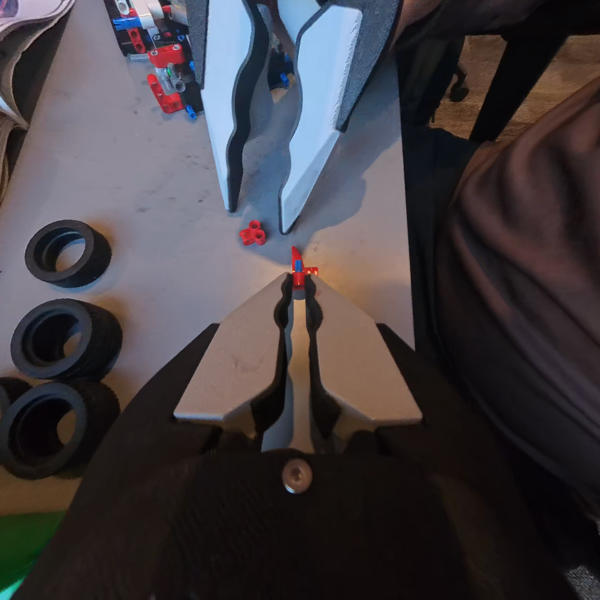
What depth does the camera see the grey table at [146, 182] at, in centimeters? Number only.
18.5

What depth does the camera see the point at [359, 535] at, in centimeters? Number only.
4.3

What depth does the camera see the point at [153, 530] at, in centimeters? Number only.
4.3

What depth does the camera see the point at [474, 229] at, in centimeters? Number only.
19.7

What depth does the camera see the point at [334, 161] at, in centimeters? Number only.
18.9

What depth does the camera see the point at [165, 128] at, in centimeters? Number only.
19.9

